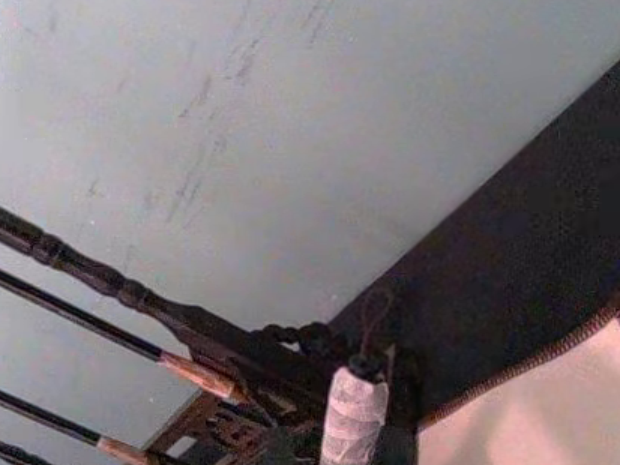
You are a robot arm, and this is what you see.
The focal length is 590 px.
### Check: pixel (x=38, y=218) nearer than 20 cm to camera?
no

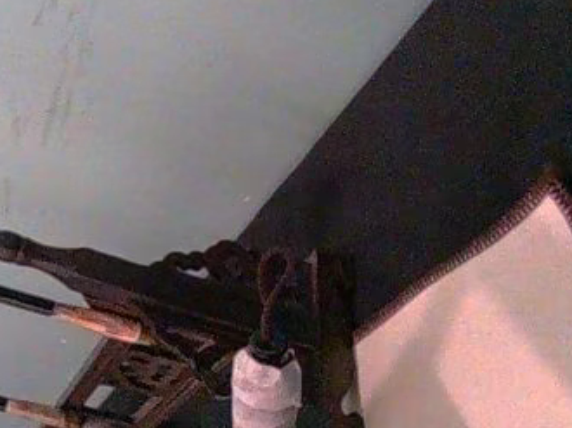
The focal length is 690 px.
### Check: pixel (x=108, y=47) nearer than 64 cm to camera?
yes

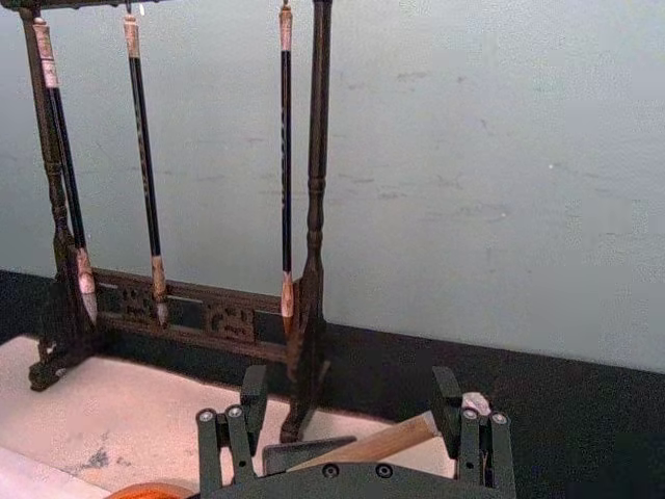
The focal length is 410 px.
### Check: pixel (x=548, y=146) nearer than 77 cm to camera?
yes

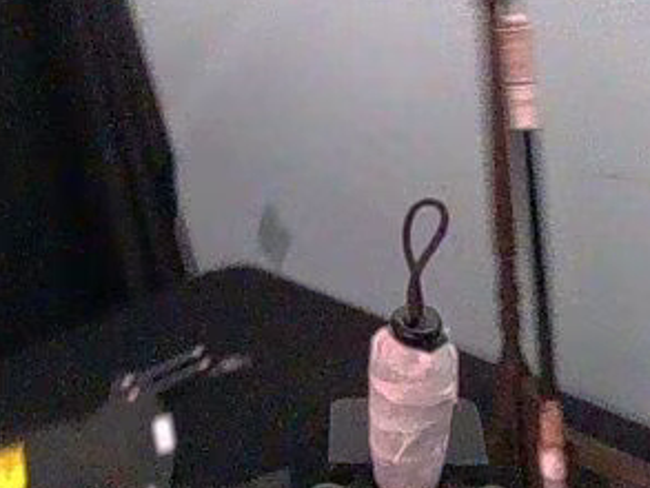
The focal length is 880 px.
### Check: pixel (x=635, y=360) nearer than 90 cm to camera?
yes

